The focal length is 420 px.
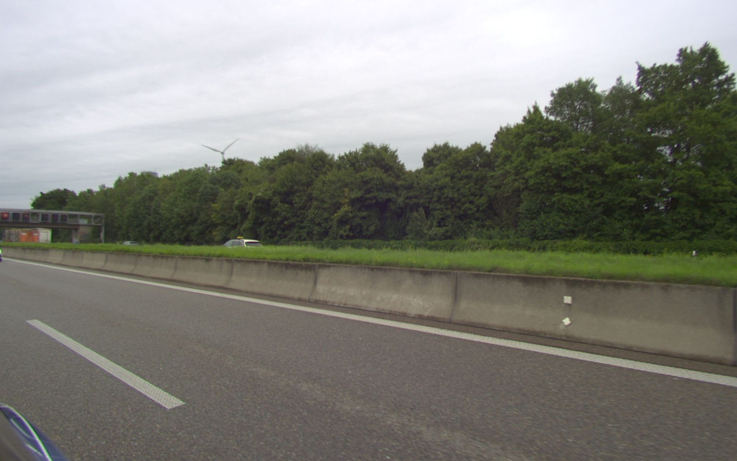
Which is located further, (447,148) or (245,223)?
(245,223)

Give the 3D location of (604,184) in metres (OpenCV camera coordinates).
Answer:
(19.04, -3.58, 33.79)

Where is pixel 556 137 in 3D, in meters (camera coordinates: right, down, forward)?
(16.31, -7.84, 36.42)

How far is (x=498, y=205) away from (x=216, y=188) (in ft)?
172

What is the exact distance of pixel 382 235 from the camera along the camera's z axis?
5240 cm

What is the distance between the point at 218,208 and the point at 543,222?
54.4m

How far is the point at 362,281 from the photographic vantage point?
27.2ft

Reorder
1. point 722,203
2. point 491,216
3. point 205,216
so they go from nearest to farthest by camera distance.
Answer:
1. point 722,203
2. point 491,216
3. point 205,216

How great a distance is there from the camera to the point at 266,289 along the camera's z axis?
10.2 metres

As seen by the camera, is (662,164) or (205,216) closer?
(662,164)

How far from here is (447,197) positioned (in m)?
44.2

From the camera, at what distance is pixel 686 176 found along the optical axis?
93.2 feet

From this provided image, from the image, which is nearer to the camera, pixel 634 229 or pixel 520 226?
pixel 634 229

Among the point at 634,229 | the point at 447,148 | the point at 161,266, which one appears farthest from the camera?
the point at 447,148

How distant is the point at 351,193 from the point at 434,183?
12.1 metres

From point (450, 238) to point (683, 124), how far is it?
2110 centimetres

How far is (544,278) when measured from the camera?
19.5 feet

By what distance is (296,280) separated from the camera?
9.65 metres

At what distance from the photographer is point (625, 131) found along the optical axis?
111 ft

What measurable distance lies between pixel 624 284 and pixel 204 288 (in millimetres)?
10414

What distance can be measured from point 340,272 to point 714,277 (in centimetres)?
604

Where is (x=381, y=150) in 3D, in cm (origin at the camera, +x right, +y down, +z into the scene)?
(187, -1082, 5852)

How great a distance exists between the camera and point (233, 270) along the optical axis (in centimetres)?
1145
